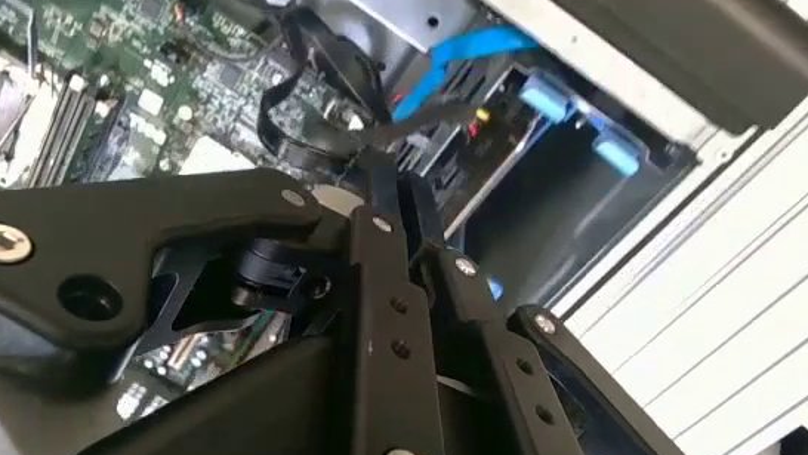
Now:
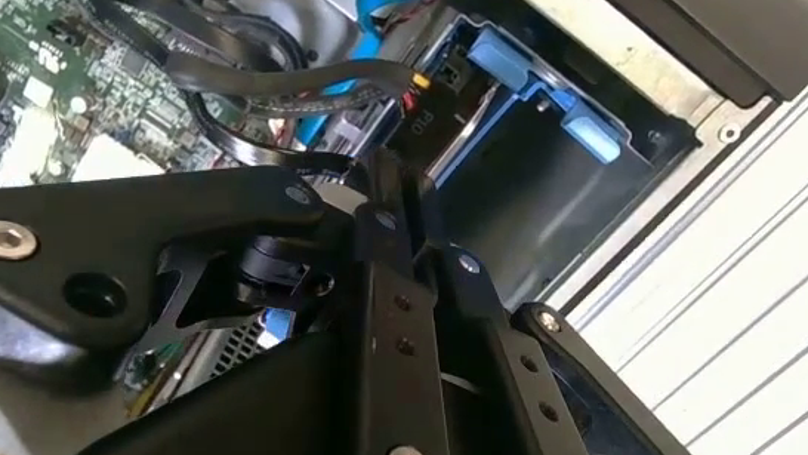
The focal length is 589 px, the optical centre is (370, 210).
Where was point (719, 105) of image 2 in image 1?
[715, 133]
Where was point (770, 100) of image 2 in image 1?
[755, 129]
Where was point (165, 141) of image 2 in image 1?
[255, 141]
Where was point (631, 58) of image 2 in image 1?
[646, 99]
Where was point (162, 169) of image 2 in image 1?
[253, 165]
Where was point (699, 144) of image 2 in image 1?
[699, 162]
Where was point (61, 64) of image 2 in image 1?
[170, 78]
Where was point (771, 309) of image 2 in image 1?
[796, 285]
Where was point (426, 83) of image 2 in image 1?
[487, 117]
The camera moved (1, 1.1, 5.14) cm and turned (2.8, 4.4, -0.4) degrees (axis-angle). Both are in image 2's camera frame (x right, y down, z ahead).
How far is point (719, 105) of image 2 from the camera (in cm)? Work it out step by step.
Match in image 1: (715, 133)
Lens distortion: small
Corrected for the turn = (715, 133) rotated by (-2.8, -4.4, 0.4) degrees = (656, 167)
Parallax in x = 656 - 719 = -63 px
Pixels from centre = 656 - 370 = 286 px
Depth = (focal length * move right - pixels from centre * move ahead) / parallax = (589 * 1 - 286 * 5.14) / (-63) = (589 - 1470.04) / (-63) = -881.04 / (-63) = 14.0 cm
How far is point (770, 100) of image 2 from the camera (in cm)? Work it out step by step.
Match in image 1: (755, 129)
Lens distortion: small
Corrected for the turn = (755, 129) rotated by (-2.8, -4.4, 0.4) degrees = (692, 164)
Parallax in x = 692 - 770 = -78 px
Pixels from centre = 692 - 370 = 322 px
Depth = (focal length * move right - pixels from centre * move ahead) / parallax = (589 * 1 - 322 * 5.14) / (-78) = (589 - 1655.08) / (-78) = -1066.08 / (-78) = 13.7 cm
